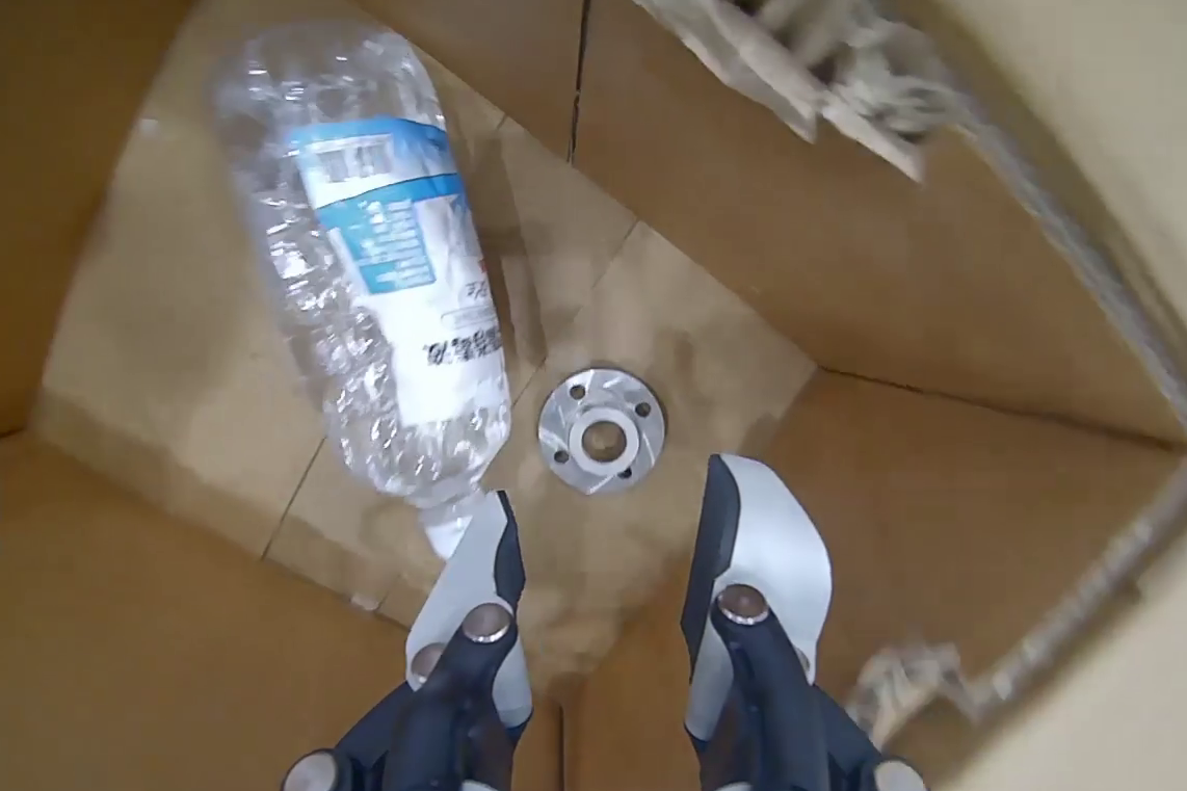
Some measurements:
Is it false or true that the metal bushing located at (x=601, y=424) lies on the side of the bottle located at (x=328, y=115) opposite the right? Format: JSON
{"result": "false"}
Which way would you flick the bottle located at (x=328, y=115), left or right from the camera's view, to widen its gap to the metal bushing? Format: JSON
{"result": "left"}
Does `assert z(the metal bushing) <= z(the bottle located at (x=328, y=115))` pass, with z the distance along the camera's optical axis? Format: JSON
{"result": "no"}
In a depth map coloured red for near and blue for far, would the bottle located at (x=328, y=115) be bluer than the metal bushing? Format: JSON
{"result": "no"}
